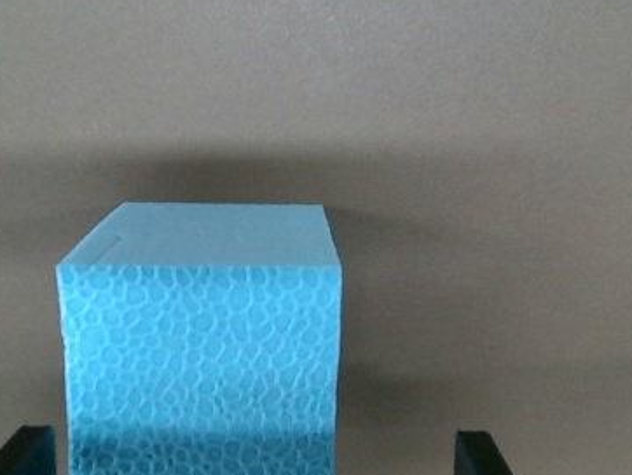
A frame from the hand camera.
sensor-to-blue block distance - 14 cm
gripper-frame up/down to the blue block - 4 cm up
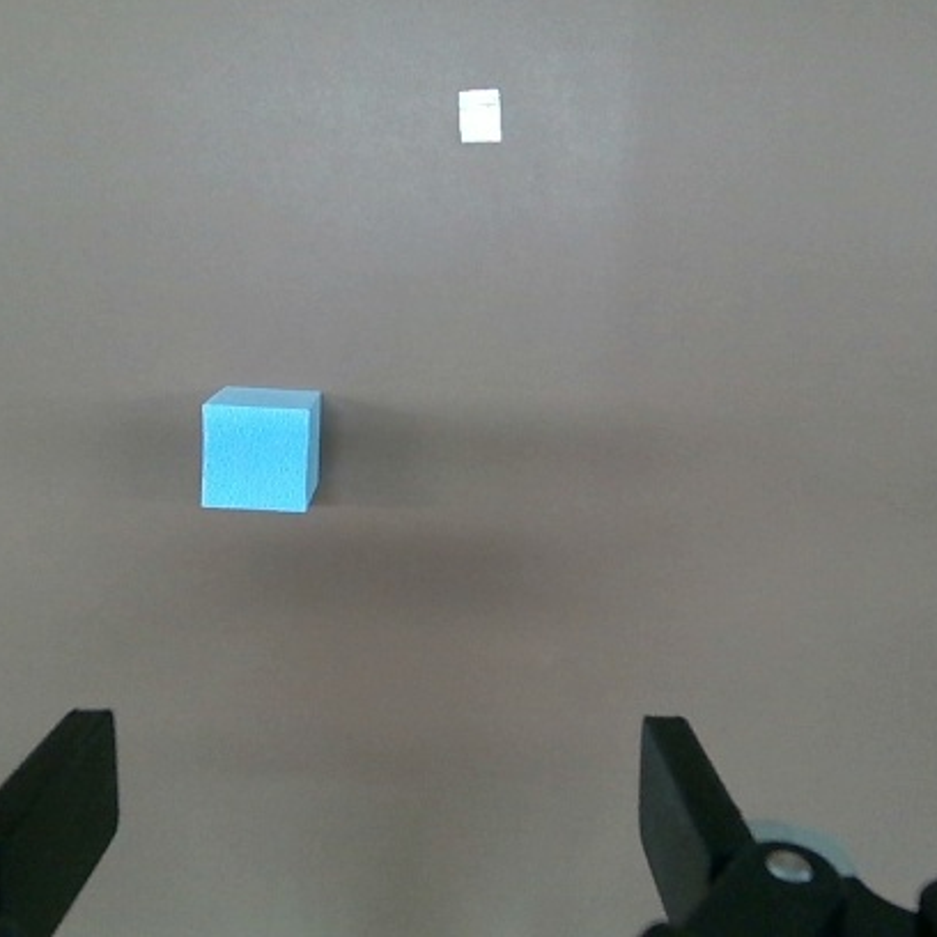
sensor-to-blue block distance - 50 cm
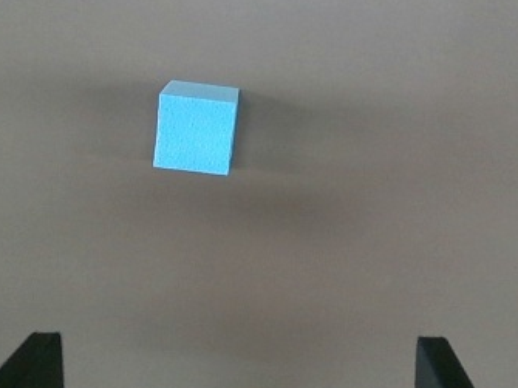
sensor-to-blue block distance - 46 cm
